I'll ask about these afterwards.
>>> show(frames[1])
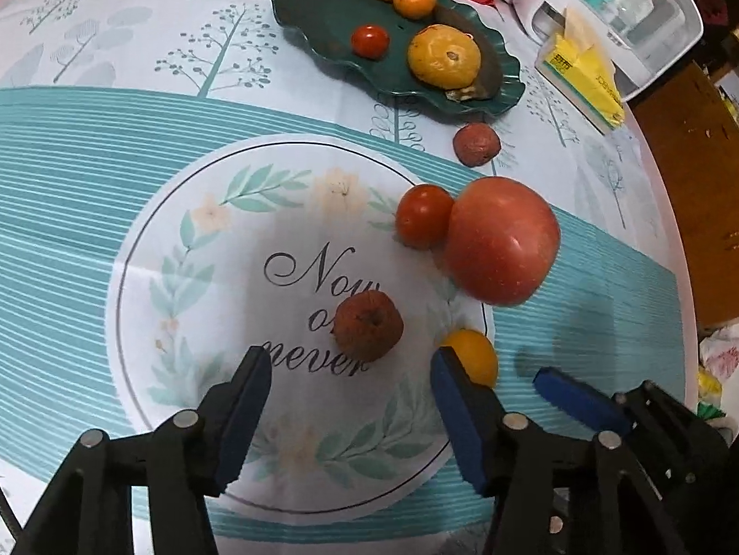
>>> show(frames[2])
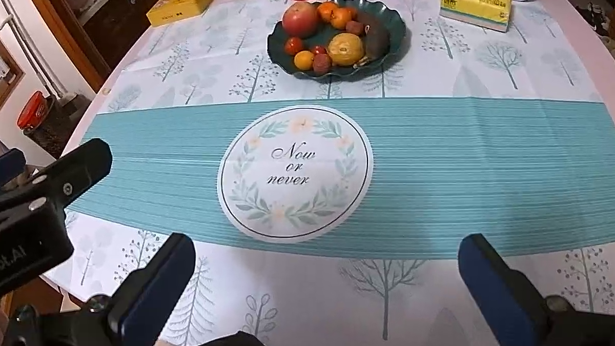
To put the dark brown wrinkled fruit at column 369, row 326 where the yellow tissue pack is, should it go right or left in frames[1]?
right
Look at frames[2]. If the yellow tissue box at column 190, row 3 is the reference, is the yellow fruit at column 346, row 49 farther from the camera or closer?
closer
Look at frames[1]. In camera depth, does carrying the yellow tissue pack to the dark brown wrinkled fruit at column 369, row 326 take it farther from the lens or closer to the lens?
closer
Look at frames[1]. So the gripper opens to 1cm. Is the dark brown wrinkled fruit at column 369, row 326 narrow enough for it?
no
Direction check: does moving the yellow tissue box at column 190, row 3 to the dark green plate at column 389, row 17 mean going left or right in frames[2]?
right
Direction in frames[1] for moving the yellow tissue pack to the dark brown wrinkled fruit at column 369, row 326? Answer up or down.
down
